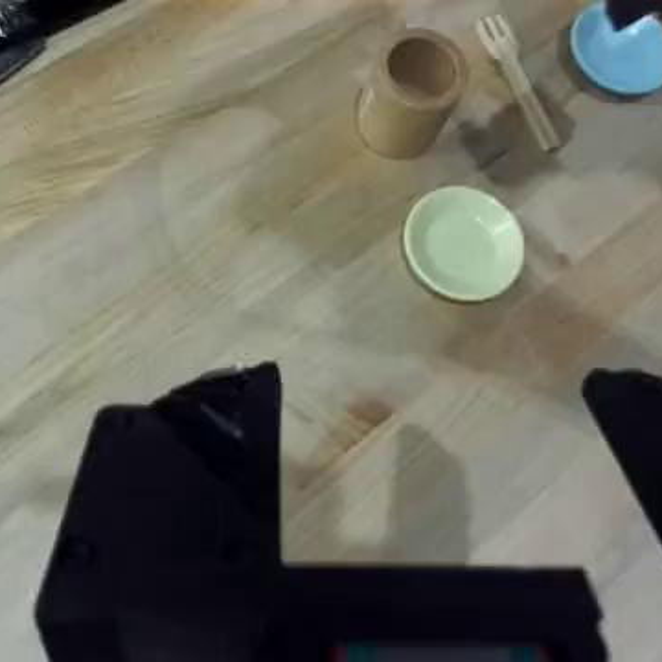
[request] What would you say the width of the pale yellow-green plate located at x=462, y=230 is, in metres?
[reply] 0.079
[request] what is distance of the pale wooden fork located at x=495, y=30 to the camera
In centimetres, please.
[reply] 48.7
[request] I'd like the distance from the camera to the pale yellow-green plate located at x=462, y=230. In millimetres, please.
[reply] 439
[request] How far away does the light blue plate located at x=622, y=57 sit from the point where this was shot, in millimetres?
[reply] 492
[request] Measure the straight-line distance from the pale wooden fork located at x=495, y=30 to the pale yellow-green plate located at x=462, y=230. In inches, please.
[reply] 6.5
